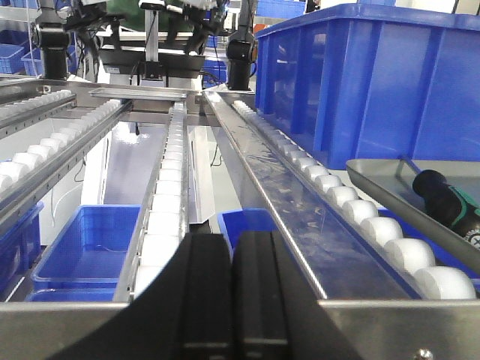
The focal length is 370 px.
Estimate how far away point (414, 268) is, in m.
0.23
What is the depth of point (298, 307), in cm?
7.9
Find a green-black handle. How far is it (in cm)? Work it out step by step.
Location: (448, 202)
Opposite edges: (439, 222), (463, 191)
Apparent size = √((463 - 439)² + (222 - 191)²) = 39 px
Real size ≈ 2.9 cm
Distance = focal length · real size / apparent size = 370 · 2.9 / 39 = 27.5 cm
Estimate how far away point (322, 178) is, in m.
0.39
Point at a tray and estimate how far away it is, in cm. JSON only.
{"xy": [376, 172], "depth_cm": 39.0}
